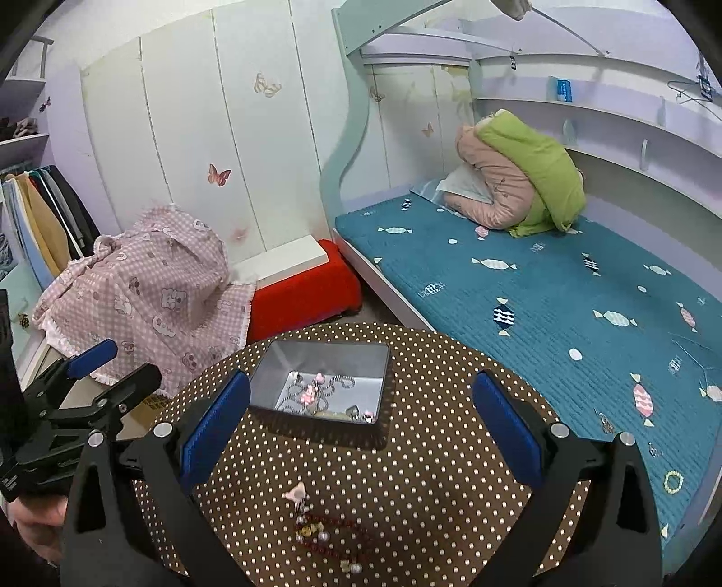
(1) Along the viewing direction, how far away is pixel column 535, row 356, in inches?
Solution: Its depth is about 23.8 inches.
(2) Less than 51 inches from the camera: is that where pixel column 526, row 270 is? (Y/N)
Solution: Y
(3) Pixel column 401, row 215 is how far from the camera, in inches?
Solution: Maybe 55.8 inches.
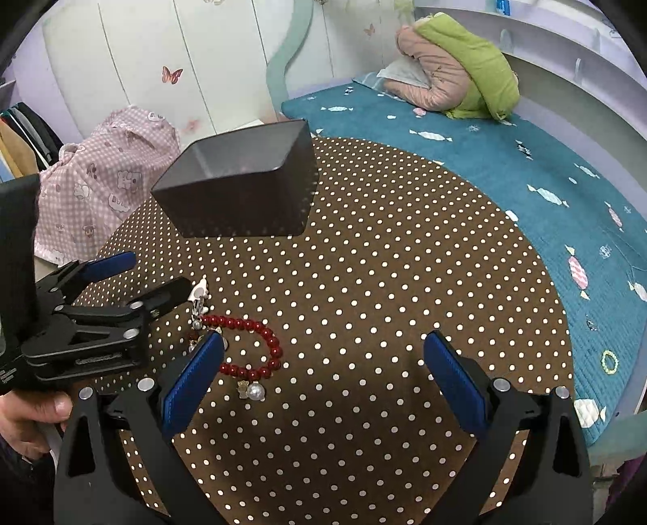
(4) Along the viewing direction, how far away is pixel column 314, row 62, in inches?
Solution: Its depth is about 45.0 inches.
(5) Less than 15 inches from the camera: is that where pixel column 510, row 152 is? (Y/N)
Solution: N
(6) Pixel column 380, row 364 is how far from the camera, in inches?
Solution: Maybe 5.5 inches.
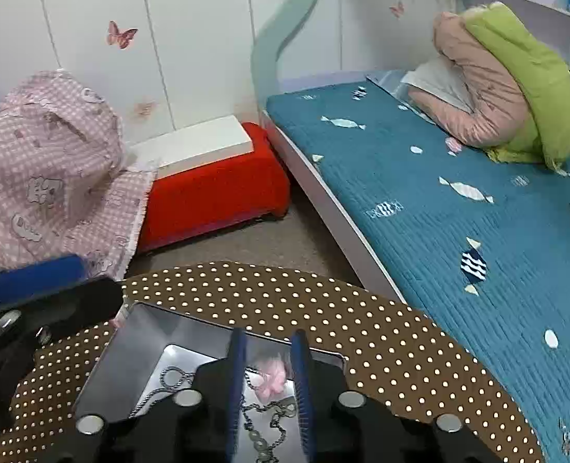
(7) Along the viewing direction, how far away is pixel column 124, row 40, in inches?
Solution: Its depth is about 38.6 inches.
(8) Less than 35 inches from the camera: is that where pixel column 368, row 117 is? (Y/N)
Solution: N
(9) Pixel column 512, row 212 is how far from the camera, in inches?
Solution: Maybe 29.0 inches.
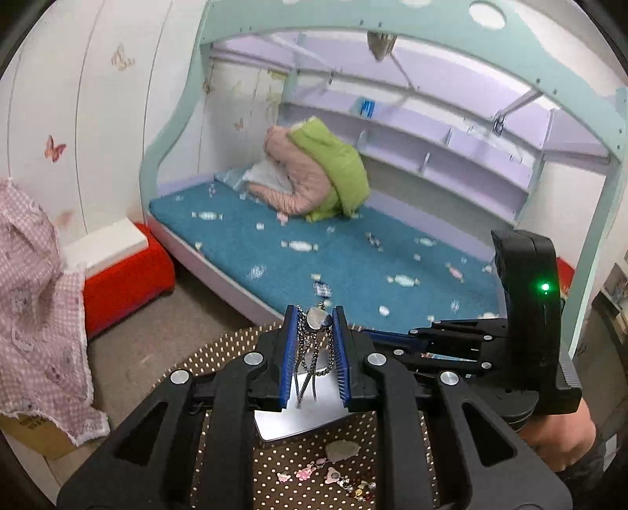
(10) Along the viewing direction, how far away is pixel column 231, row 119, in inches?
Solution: Its depth is about 54.4 inches.
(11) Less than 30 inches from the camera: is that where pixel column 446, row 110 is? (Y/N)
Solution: N
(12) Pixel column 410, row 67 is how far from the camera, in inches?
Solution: Maybe 45.2 inches.
